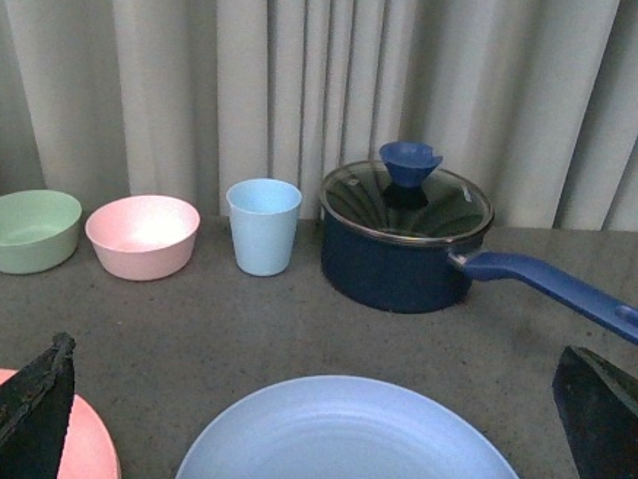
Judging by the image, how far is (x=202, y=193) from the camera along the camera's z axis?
71.1cm

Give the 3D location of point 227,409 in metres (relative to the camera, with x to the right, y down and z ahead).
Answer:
(-0.064, 0.118, 0.402)

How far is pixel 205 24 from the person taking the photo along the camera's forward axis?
0.603 meters

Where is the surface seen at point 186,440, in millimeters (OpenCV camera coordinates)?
(-97, 146, 417)

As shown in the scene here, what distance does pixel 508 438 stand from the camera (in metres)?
0.447

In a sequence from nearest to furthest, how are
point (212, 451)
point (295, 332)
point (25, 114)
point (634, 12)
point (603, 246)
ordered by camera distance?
point (212, 451), point (295, 332), point (634, 12), point (25, 114), point (603, 246)

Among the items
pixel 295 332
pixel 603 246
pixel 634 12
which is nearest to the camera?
pixel 295 332

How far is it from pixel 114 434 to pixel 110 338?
0.109 metres

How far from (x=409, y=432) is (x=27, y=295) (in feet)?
1.230

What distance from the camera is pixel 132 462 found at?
0.395m

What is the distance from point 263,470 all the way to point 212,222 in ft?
1.153

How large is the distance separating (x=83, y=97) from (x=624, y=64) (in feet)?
1.902

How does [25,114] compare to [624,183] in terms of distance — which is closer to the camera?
[25,114]

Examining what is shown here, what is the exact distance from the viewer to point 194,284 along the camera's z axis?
57.9cm

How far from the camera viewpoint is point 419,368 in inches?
19.82

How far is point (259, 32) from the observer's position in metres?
0.582

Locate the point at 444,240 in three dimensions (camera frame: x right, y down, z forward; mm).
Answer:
(109, 0, 524)

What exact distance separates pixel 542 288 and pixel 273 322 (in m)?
0.229

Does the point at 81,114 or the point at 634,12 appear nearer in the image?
the point at 634,12

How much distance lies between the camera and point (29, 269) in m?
0.563

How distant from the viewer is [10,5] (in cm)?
54.5

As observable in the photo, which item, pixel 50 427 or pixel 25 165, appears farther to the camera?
pixel 25 165

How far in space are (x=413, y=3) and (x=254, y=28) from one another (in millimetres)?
161
